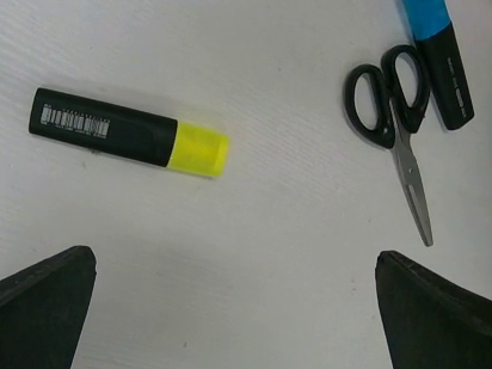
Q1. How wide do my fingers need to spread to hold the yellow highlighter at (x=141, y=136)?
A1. about 1.0 inches

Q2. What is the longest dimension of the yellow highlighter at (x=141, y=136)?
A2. about 4.1 inches

